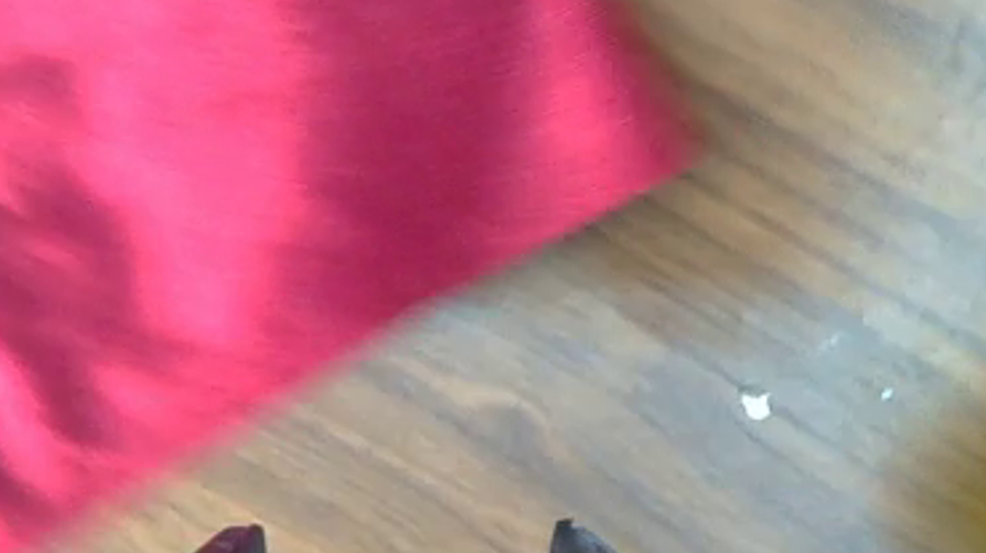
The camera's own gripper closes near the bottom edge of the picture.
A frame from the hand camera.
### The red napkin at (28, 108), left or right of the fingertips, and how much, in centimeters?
7.2 to the left

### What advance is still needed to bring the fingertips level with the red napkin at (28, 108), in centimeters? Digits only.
9.0

